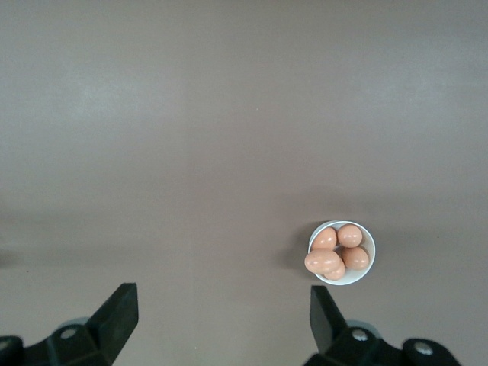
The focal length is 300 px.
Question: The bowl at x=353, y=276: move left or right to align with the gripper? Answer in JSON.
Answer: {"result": "left"}

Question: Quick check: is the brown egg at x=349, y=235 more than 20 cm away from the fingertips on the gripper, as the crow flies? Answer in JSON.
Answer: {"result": true}

